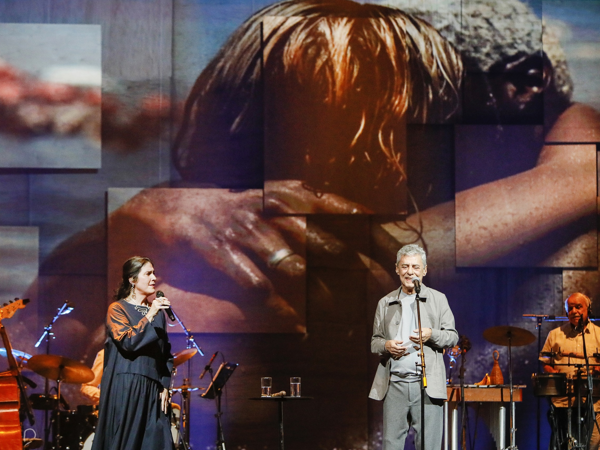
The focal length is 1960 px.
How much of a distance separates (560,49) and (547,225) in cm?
159

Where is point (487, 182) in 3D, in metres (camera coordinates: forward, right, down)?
(17.32, 1.65, -0.37)

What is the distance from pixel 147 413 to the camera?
9903 millimetres

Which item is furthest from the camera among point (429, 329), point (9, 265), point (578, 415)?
point (9, 265)

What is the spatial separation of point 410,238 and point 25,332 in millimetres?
3441

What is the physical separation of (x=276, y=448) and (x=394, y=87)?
3.35 metres

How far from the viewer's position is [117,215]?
1711 centimetres

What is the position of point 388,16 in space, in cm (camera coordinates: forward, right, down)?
(1745, 79, -185)

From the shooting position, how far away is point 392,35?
1742 cm

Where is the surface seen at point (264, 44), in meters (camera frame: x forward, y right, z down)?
(17.38, -0.31, -1.59)

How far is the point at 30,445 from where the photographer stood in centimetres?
1426

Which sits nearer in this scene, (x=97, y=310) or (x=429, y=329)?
(x=429, y=329)

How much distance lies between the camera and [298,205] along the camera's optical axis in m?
17.1

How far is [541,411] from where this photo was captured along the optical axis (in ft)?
56.2

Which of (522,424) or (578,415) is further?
(522,424)

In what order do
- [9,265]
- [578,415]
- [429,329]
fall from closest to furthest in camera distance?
[429,329]
[578,415]
[9,265]

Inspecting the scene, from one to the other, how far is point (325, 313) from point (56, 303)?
7.65 feet

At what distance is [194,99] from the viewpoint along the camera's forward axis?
17.3 meters

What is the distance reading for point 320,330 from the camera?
17056mm

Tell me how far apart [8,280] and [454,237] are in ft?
12.8

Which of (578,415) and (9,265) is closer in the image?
(578,415)

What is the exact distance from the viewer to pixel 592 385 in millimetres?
13277

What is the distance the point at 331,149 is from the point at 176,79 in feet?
4.94
